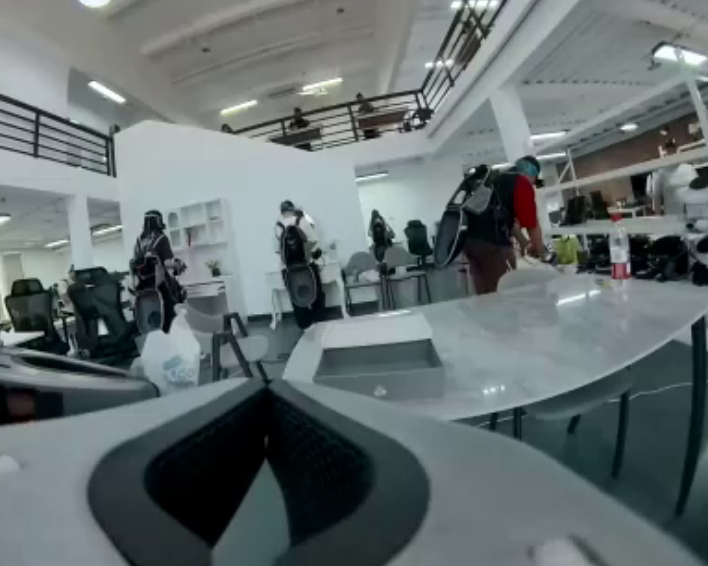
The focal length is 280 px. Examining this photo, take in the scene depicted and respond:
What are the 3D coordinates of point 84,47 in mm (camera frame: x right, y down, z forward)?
(-4635, -4302, 2394)

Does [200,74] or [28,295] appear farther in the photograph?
[200,74]

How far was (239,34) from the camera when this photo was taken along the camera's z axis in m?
4.398

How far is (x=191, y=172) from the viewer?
3432mm

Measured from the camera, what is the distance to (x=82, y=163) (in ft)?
9.321

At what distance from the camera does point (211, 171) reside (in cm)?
345.9

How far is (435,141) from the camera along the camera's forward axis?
15.770ft

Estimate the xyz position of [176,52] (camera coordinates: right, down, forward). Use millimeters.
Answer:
(-3792, -5338, 4224)

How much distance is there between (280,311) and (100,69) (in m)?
5.809

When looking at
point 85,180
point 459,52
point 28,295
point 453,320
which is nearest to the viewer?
point 453,320

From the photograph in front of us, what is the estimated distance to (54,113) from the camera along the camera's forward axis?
212.4 cm

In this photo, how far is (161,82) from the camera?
15.406 ft

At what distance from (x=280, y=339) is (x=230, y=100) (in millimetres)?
7178

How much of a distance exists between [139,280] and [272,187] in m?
2.249

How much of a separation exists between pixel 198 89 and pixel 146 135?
12.727 ft

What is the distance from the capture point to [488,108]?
327.3cm

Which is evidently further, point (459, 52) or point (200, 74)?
point (200, 74)

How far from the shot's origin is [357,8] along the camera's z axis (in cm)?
453.0

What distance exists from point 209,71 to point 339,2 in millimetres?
3574

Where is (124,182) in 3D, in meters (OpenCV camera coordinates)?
(-3.683, -1.612, 3.346)

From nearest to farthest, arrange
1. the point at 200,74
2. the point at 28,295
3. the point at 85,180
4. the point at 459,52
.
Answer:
the point at 28,295 < the point at 85,180 < the point at 459,52 < the point at 200,74

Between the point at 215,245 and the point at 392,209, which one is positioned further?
the point at 392,209

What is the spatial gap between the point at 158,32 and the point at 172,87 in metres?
1.771
